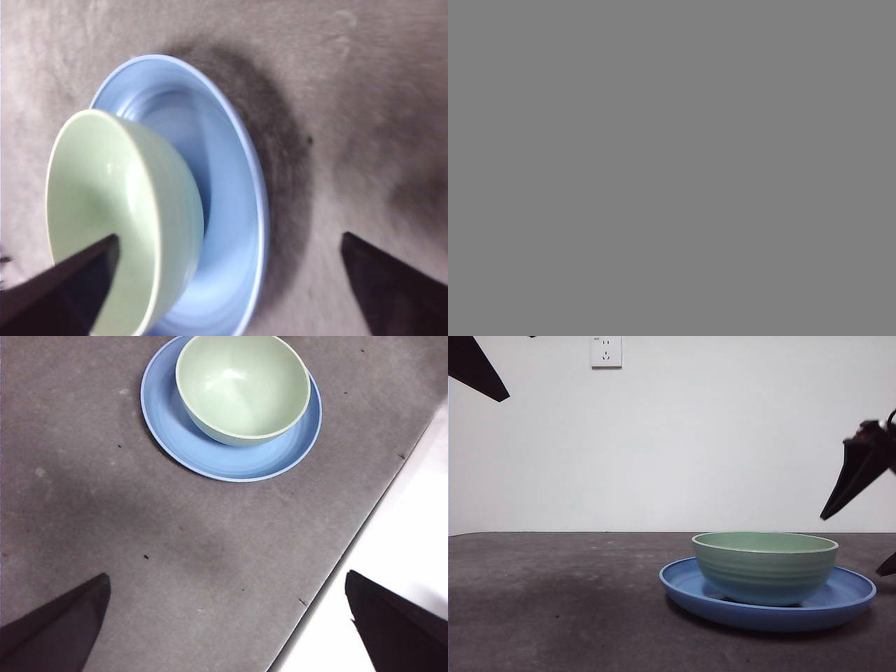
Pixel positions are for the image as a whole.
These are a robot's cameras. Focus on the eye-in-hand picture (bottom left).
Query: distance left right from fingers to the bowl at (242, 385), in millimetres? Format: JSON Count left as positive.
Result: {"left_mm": -14}
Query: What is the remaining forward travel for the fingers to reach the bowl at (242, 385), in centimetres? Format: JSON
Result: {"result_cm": 29.8}
